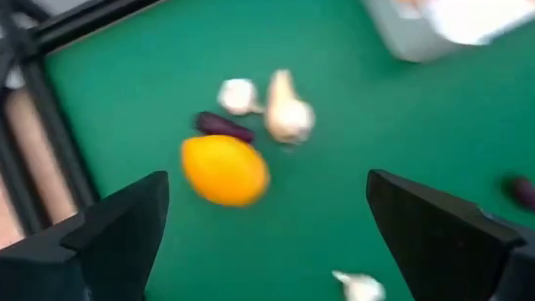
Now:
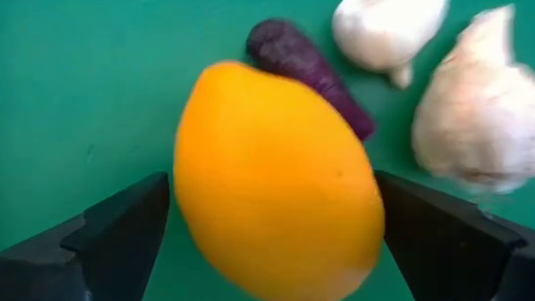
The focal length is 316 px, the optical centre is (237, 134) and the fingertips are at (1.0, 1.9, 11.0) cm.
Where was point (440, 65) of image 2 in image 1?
[268, 100]
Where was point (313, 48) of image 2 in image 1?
[219, 117]
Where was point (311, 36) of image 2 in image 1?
[216, 113]
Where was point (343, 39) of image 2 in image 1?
[227, 108]
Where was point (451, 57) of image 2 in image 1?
[269, 96]
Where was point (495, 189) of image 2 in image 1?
[299, 140]
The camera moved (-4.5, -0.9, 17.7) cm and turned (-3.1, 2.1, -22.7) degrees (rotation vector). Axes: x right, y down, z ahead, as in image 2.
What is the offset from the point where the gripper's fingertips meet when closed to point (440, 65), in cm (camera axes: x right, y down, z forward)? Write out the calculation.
In image 1: (268, 100)
Lens distortion: small
Without the rotation = (268, 100) rotated by (3.1, -2.1, 22.7) degrees = (271, 96)
Disparity in x = 271 - 440 = -169 px
Pixels from centre = 271 - 237 = 34 px
Depth = (focal length * move right - pixels from centre * move ahead) / disparity = (316 * (-4.5) - 34 * 17.7) / (-169) = (-1422 - 601.8) / (-169) = -2023.8 / (-169) = 12.0 cm
Right of the camera = (x - centre x) * depth / focal length = (440 - 237) * 12.0 / 316 = 7.7 cm
Down from the camera = (y - centre y) * depth / focal length = (65 - 134) * 12.0 / 316 = -2.6 cm
Offset = (right, down, depth) - fingertips = (7.7, -2.6, 12.0) - (1.0, 1.9, 11.0) = (6.7, -4.5, 1.0) cm
If I closed now, would that point be between the fingertips? no
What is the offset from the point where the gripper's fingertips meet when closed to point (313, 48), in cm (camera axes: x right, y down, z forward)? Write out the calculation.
In image 1: (219, 117)
Lens distortion: small
Without the rotation = (219, 117) rotated by (3.1, -2.1, 22.7) degrees = (219, 92)
Disparity in x = 219 - 313 = -94 px
Pixels from centre = 219 - 237 = -18 px
Depth = (focal length * move right - pixels from centre * move ahead) / disparity = (316 * (-4.5) - (-18) * 17.7) / (-94) = (-1422 - (-318.6)) / (-94) = -1103.4 / (-94) = 11.7 cm
Right of the camera = (x - centre x) * depth / focal length = (313 - 237) * 11.7 / 316 = 2.8 cm
Down from the camera = (y - centre y) * depth / focal length = (48 - 134) * 11.7 / 316 = -3.2 cm
Offset = (right, down, depth) - fingertips = (2.8, -3.2, 11.7) - (1.0, 1.9, 11.0) = (1.8, -5.1, 0.7) cm
If I closed now, would that point be between the fingertips? no
